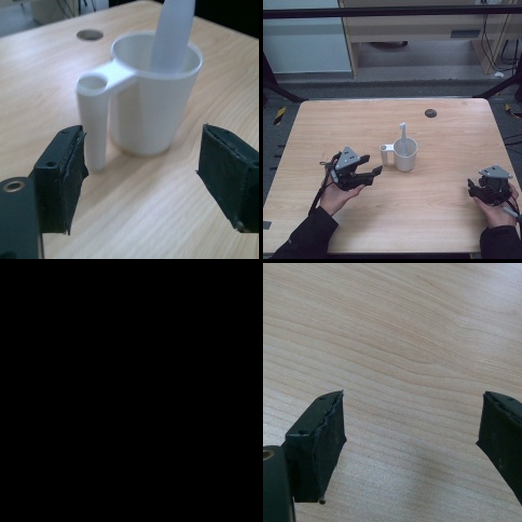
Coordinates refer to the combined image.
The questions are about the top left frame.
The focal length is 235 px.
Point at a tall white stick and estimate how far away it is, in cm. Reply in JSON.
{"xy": [172, 34], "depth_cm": 17.2}
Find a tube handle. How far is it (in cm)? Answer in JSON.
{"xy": [95, 121], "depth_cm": 17.3}
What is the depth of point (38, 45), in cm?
39.0
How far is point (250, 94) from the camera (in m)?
0.325
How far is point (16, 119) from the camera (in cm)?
26.6
